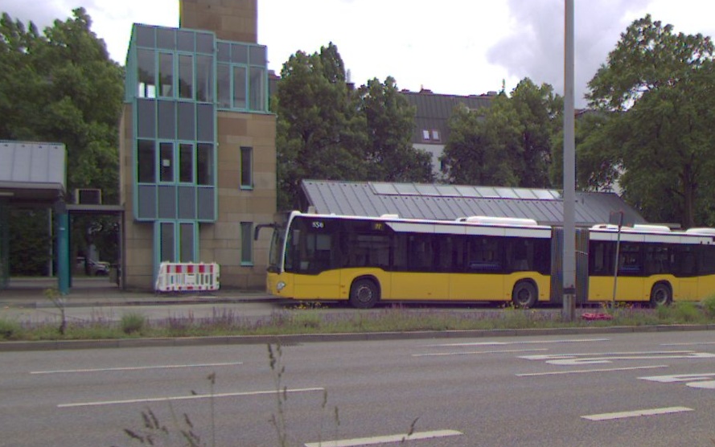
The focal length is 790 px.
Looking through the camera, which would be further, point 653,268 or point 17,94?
point 17,94

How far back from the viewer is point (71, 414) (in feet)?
26.3

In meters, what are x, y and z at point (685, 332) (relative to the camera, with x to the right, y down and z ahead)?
(7.83, 2.48, 18.01)

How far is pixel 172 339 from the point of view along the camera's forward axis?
50.8 feet

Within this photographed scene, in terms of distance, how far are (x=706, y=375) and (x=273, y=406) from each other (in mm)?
6104

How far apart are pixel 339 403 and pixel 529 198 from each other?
2907cm

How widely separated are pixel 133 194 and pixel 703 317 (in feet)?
61.4

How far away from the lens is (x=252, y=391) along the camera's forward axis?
30.5 ft

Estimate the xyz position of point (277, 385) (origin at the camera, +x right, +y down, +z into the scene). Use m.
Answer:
(-0.97, 1.92, 9.86)

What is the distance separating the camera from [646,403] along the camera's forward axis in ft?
27.2

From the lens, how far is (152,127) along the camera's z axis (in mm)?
28181

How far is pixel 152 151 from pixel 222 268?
459 cm

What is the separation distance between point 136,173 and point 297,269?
9765 millimetres

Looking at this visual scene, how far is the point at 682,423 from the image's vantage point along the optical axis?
726 centimetres

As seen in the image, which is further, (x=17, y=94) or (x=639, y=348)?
(x=17, y=94)

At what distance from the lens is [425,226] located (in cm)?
2639

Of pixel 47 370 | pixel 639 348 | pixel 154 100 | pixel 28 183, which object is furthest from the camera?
pixel 154 100

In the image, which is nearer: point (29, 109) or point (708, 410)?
point (708, 410)

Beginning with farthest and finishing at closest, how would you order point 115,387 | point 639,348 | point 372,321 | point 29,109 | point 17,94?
point 17,94 > point 29,109 > point 372,321 > point 639,348 > point 115,387

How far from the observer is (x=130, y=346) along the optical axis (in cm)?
1432

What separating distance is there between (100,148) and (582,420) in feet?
136

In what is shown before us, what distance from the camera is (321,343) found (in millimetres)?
14877

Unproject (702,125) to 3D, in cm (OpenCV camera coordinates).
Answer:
(1818, -502, 4030)
